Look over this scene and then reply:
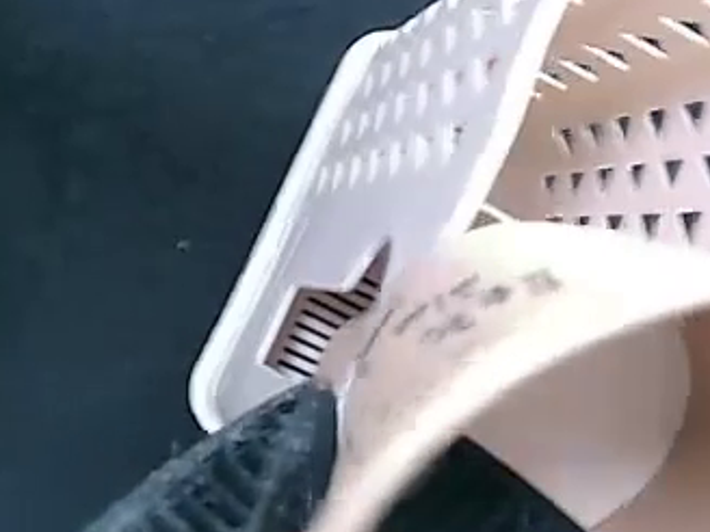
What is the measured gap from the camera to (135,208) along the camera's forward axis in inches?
12.16

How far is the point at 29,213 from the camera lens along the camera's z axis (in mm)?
299

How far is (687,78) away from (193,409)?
178 mm

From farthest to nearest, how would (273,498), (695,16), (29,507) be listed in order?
(29,507), (695,16), (273,498)

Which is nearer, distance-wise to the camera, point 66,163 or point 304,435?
point 304,435

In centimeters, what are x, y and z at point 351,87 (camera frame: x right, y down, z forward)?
(-0.1, -5.7, 31.6)

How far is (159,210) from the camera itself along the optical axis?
31.1 cm

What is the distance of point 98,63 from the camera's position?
12.00 inches

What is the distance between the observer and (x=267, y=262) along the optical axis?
1.047 ft

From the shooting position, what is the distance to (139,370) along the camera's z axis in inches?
12.17

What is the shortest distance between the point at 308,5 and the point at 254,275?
9.1 cm

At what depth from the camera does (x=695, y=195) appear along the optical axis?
22.8 cm

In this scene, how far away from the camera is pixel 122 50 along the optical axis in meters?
0.31

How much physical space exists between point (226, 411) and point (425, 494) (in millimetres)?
191

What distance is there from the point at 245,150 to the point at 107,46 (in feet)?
0.17

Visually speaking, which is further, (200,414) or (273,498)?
(200,414)

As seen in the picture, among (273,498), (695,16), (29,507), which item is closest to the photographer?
(273,498)

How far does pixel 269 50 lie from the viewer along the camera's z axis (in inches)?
12.68

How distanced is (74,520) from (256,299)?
0.09 meters

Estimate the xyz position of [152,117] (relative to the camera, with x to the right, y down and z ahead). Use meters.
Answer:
(-0.063, -0.046, 0.311)

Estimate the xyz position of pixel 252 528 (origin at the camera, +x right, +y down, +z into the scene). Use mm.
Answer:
(-11, 28, 104)

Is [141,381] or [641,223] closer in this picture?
[641,223]

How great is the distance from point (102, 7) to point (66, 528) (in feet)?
0.52
